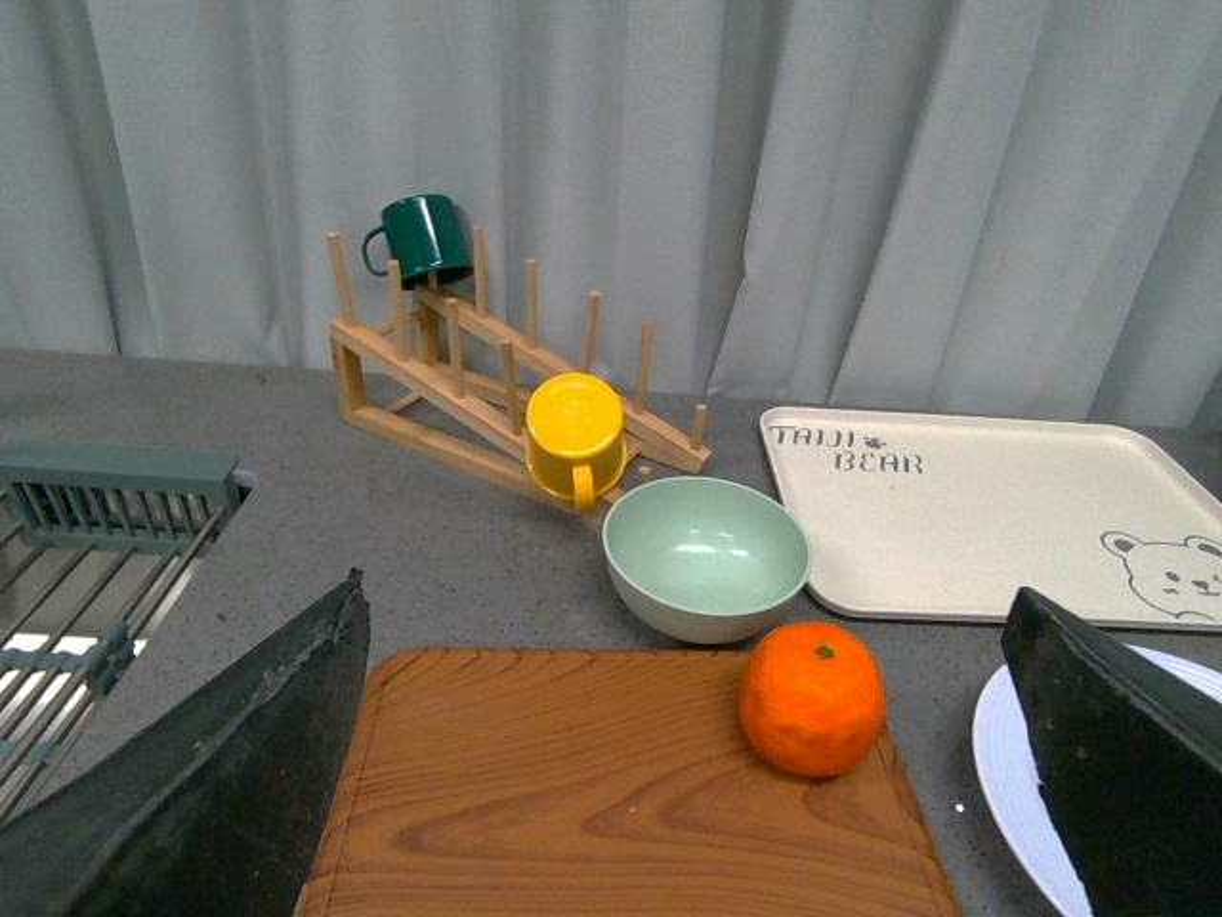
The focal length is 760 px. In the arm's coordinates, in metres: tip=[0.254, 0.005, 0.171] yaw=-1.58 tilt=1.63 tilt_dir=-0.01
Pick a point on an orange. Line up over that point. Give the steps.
Orange: at (812, 698)
Where the gripper would land: below the image
Offset right in the image ≈ 0.095 m
Offset up in the image ≈ 0.202 m
Image right, in the arm's axes = (cos(yaw), sin(yaw)) = (cos(-1.58), sin(-1.58)) = (-0.009, -1.000)
Image up, in the arm's axes = (-sin(yaw), cos(yaw)) = (1.000, -0.009)
Move = offset right · image right + offset up · image up = 0.095 · (-0.009, -1.000) + 0.202 · (1.000, -0.009) = (0.201, -0.097) m
Goal = tip + move = (0.254, 0.005) + (0.201, -0.097) = (0.455, -0.092) m
Distance to move = √(0.201² + (-0.097)²) = 0.223 m
Lined up to begin with (within 0.02 m)? 0.223 ≥ 0.02, so no
